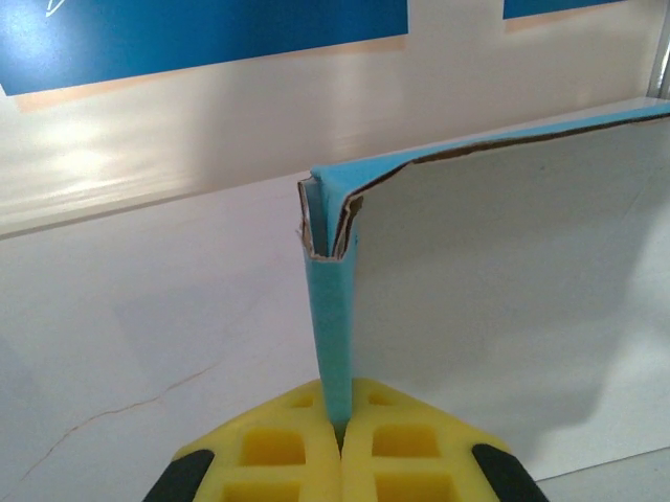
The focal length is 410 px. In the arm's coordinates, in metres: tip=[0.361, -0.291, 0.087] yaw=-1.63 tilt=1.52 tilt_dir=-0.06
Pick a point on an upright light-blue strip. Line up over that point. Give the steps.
Upright light-blue strip: at (328, 314)
Spot straight below the gripper: (342, 403)
Gap right in the picture ≈ 0.001 m
Gap up in the picture ≈ -0.017 m (measured in the arm's xy plane; from this camera angle, the point appears above the landing spot)
Picture right, in the arm's axes = (cos(yaw), sin(yaw)) = (cos(-1.63), sin(-1.63)) = (-0.059, -0.998)
Picture up, in the arm's axes = (-sin(yaw), cos(yaw)) = (0.998, -0.059)
Move = gap right × picture right + gap up × picture up = 0.001 × (-0.059, -0.998) + (-0.017) × (0.998, -0.059) = (-0.017, 0.000) m
New position = tip + move = (0.361, -0.291) + (-0.017, 0.000) = (0.344, -0.291) m
Length of the move = √((-0.017)² + 0.000²) = 0.017 m
Already lined up (within 0.02 m)? 0.017 < 0.02, so yes
